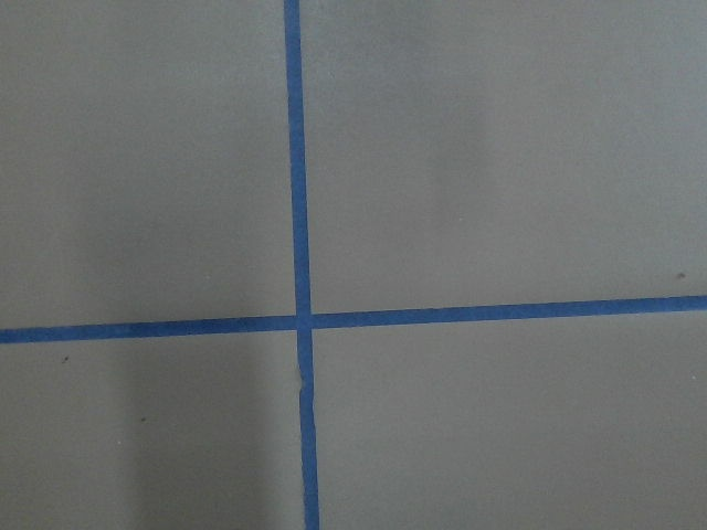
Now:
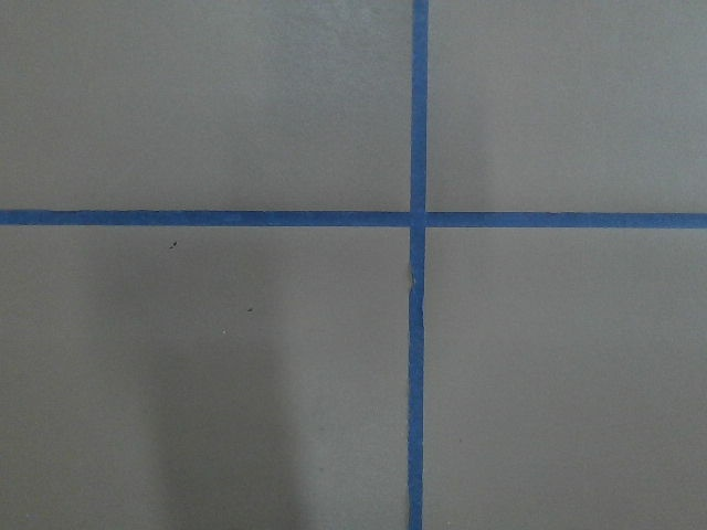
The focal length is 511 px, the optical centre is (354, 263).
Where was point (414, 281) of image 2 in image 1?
[303, 382]
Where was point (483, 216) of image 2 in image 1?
[367, 316]
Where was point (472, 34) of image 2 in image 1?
[346, 141]
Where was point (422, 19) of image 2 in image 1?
[297, 129]
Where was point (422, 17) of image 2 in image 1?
[297, 126]
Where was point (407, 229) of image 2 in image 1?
[293, 331]
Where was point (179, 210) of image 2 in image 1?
[69, 325]
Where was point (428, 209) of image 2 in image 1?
[313, 311]
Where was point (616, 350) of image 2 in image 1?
[506, 439]
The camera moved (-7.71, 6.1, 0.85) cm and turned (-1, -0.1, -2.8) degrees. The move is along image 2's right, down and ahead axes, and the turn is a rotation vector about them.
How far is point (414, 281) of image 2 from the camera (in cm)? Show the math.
Match in image 1: (303, 382)
Lens distortion: small
Corrected for the turn = (303, 382) rotated by (1, 0.1, 2.8) degrees = (299, 370)
Parallax in x = 299 − 414 = -115 px
Pixels from centre = 299 − 354 = -55 px
Depth = (focal length × move right − pixels from centre × move ahead) ÷ parallax = (511 × (-7.71) − (-55) × 0.85) ÷ (-115) = (-3939.81 − (-46.75)) ÷ (-115) = -3893.06 ÷ (-115) = 33.9 cm
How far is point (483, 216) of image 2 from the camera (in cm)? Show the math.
Match in image 1: (367, 316)
Lens distortion: small
Corrected for the turn = (367, 316) rotated by (1, 0.1, 2.8) degrees = (365, 308)
Parallax in x = 365 − 483 = -118 px
Pixels from centre = 365 − 354 = 11 px
Depth = (focal length × move right − pixels from centre × move ahead) ÷ parallax = (511 × (-7.71) − 11 × 0.85) ÷ (-118) = (-3939.81 − 9.35) ÷ (-118) = -3949.16 ÷ (-118) = 33.5 cm
